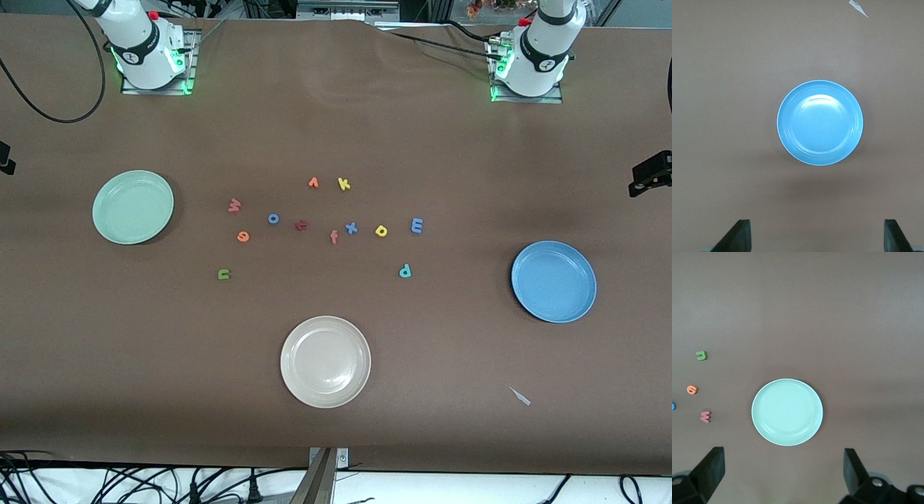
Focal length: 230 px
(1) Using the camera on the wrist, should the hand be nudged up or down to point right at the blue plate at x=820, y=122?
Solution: up
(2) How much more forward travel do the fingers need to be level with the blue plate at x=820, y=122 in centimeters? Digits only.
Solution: 38.1
